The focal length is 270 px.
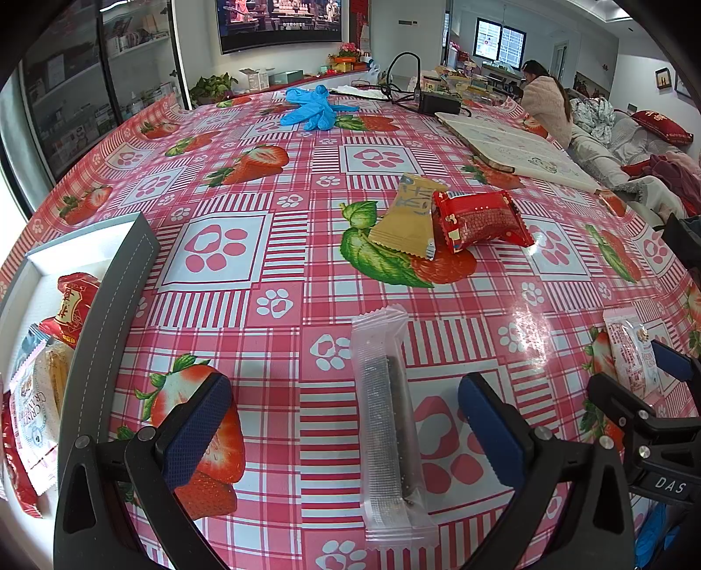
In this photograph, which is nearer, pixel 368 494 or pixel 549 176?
pixel 368 494

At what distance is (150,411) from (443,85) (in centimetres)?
157.0

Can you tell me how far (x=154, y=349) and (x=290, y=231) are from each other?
0.111m

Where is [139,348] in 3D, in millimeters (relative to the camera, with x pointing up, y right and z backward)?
(-28, -115, -118)

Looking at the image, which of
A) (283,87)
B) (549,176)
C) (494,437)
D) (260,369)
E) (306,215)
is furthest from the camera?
(283,87)

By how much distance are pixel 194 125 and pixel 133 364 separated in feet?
1.526

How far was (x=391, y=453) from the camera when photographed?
0.284ft

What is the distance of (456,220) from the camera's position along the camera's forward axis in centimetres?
15.0

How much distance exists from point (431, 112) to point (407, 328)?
0.402 metres

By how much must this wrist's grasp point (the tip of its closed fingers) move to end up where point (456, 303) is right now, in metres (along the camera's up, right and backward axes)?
(0.033, 0.061, -0.007)

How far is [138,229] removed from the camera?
134 millimetres

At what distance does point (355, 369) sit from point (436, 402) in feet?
0.129

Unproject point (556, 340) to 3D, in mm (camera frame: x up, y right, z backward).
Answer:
(-24, 126, -123)

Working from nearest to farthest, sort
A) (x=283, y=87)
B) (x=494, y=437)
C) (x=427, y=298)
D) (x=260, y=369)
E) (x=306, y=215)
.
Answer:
(x=494, y=437), (x=260, y=369), (x=427, y=298), (x=306, y=215), (x=283, y=87)

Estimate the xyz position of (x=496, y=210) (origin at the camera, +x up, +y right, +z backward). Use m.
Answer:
(0.056, 0.095, -0.144)

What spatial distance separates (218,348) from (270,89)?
91.94 inches

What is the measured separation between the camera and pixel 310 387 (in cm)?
11.2

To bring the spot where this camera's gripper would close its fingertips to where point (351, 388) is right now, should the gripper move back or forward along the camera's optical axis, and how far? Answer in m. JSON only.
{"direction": "back", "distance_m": 0.018}

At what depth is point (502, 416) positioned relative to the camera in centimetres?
7.0

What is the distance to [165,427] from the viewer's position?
63 mm

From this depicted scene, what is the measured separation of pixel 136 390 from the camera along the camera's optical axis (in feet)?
0.343

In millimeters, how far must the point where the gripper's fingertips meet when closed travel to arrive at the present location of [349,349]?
14

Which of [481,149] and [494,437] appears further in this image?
[481,149]

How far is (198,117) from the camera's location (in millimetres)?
394

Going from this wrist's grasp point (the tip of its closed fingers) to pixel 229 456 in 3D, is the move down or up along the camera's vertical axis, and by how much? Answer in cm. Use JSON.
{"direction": "down", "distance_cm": 3.1}

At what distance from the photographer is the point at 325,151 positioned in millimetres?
244

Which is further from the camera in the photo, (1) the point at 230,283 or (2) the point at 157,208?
(2) the point at 157,208
